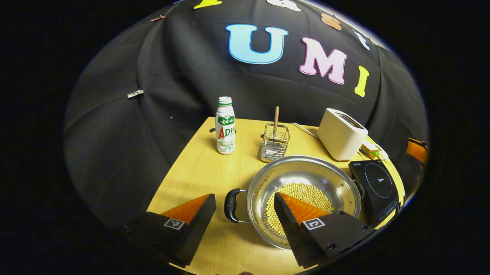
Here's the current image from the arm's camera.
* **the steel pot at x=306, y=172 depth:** 30 centimetres
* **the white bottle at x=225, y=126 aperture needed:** 5 centimetres
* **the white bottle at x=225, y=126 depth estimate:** 34 centimetres
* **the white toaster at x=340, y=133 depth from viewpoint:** 38 centimetres
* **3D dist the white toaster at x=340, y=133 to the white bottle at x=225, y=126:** 42 centimetres
